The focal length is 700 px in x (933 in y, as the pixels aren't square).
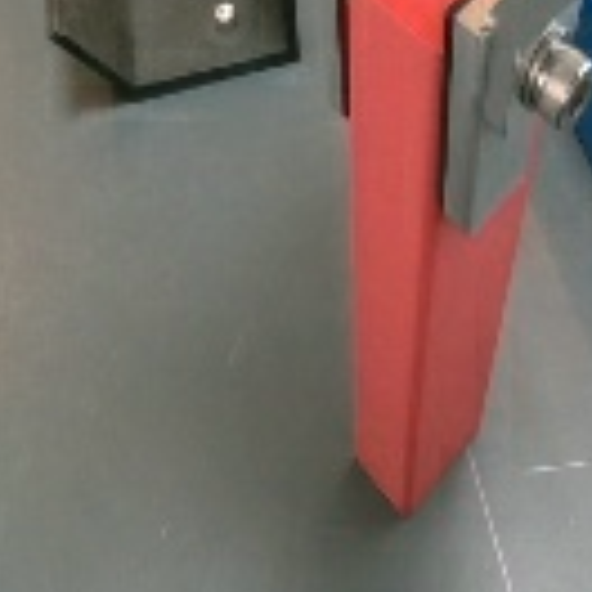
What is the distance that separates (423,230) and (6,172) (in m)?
0.227

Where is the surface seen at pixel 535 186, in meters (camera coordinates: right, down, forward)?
(0.104, -0.036, 0.293)

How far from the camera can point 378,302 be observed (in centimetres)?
18.7

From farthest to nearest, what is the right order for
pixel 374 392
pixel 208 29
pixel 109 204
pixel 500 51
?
pixel 208 29, pixel 109 204, pixel 374 392, pixel 500 51

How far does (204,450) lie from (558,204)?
164 millimetres

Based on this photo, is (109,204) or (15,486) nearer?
(15,486)

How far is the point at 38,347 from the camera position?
0.919 ft

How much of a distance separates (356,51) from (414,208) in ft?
0.098

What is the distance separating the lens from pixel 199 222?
30.1 centimetres

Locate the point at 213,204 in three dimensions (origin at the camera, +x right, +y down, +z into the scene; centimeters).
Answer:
(-3.4, -2.9, 30.4)

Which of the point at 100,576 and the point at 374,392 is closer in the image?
the point at 374,392

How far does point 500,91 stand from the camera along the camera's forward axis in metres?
0.126

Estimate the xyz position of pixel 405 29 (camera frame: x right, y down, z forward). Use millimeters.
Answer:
(20, -37, 127)

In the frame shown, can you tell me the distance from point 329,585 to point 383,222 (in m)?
0.104

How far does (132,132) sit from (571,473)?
0.716 ft

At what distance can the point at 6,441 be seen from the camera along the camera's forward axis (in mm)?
263

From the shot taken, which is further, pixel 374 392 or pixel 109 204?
pixel 109 204

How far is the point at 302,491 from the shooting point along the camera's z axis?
0.243 meters

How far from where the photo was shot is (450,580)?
224 millimetres

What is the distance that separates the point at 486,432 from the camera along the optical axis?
24.5 centimetres

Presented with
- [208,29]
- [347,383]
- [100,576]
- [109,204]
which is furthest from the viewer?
[208,29]

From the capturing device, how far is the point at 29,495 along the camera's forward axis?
253mm

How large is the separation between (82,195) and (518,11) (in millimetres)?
235
